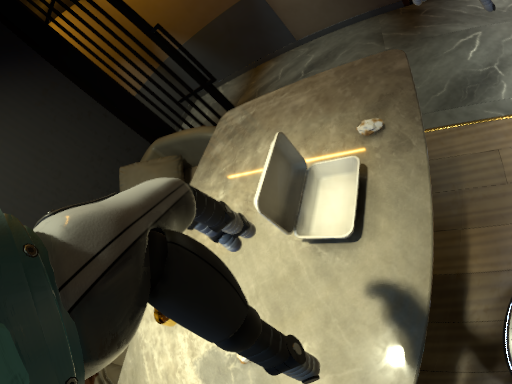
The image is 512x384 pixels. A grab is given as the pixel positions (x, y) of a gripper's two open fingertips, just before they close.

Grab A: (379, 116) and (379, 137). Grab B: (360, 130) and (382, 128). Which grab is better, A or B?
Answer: A

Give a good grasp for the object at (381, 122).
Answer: [[362, 119], [374, 139]]

